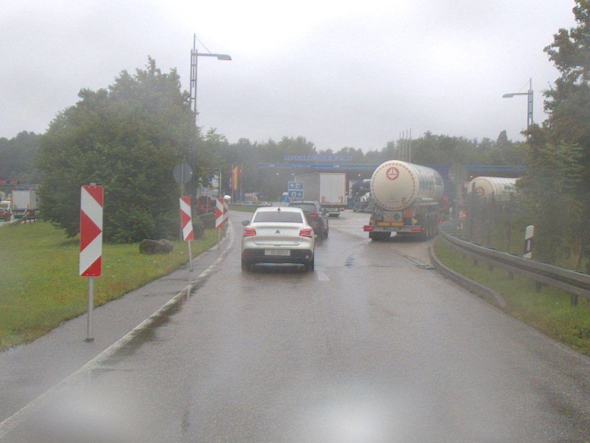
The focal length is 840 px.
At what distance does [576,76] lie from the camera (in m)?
24.8

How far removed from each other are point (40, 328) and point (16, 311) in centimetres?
191

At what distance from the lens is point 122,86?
62217 mm

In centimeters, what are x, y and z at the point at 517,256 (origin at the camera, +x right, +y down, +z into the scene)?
(445, 67, 1663)

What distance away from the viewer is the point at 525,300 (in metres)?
13.7

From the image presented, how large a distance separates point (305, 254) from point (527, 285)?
19.2 feet

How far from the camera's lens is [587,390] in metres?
7.42

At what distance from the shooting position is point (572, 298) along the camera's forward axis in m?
13.7

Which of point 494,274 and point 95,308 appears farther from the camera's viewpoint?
point 494,274

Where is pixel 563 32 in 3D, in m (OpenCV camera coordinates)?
(8.74, -5.88, 26.92)

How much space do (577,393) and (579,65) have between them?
804 inches

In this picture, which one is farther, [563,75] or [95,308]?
[563,75]

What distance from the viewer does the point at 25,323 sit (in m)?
10.9

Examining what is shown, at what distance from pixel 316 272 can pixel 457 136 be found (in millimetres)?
17179

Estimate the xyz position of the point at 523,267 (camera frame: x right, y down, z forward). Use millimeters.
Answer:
(4008, 776, 14608)

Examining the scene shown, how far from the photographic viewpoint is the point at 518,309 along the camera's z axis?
44.3 feet

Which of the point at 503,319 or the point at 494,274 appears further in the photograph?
the point at 494,274

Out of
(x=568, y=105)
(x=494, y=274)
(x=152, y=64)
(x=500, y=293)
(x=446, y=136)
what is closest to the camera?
(x=500, y=293)

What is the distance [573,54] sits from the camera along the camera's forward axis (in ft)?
85.1

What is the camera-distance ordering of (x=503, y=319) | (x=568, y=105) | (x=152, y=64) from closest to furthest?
(x=503, y=319) < (x=568, y=105) < (x=152, y=64)

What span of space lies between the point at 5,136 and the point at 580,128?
18.1 m

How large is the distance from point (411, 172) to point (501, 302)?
68.1 feet

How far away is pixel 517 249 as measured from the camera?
47.5ft
